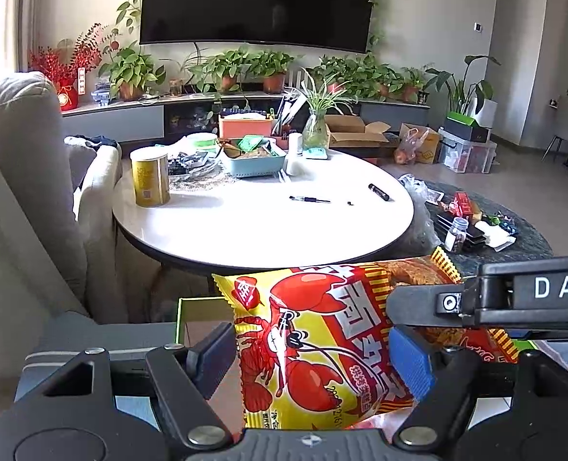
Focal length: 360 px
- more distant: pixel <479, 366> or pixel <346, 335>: Pixel <346, 335>.
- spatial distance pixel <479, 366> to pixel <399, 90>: 278.6cm.
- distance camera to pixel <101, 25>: 175.3cm.
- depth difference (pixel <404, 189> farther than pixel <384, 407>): 82.2cm.
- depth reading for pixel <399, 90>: 251.0cm.
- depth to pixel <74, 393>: 7.7cm.
